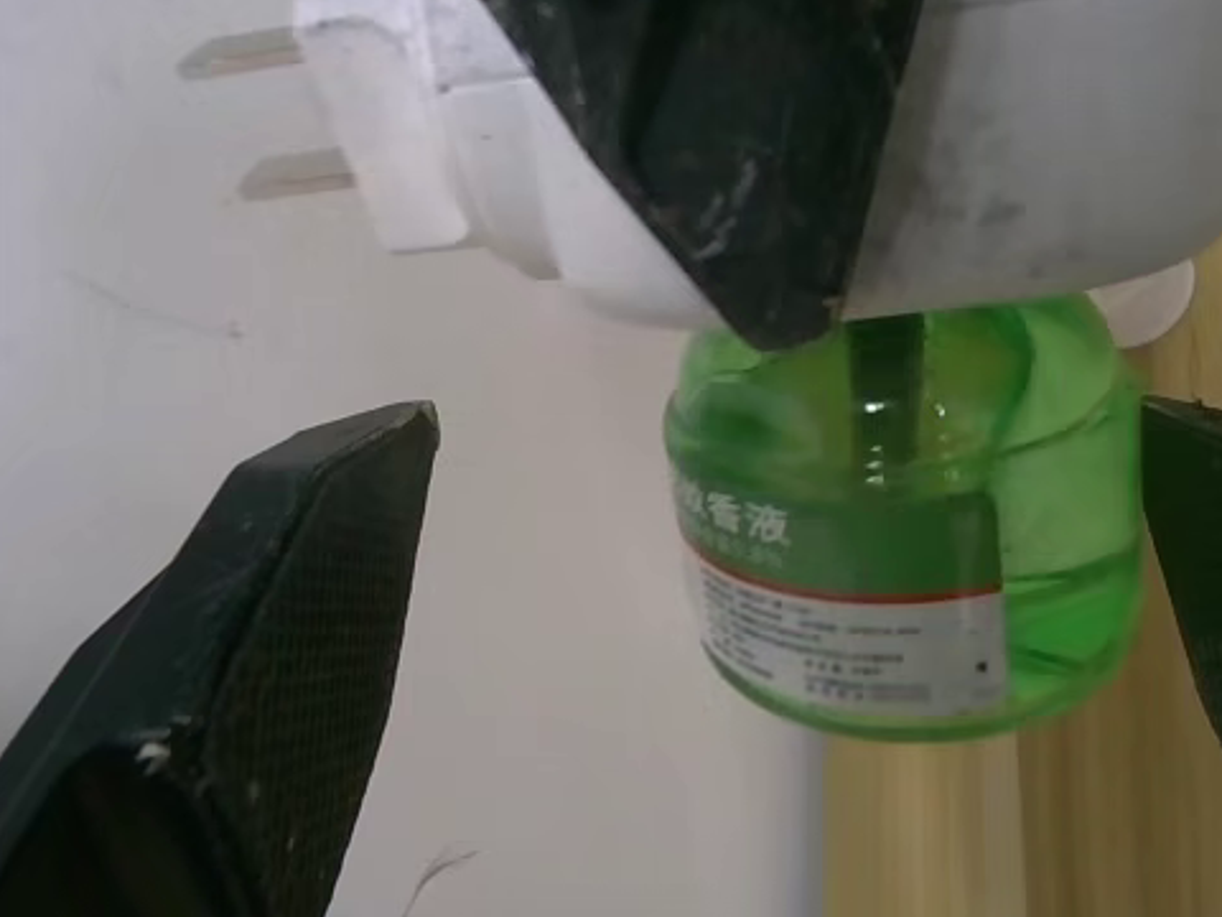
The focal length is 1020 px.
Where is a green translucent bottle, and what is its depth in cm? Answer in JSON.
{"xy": [907, 490], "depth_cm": 8.2}
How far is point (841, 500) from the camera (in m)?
0.083
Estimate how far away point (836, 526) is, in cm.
8.3
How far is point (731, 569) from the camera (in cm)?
9.0
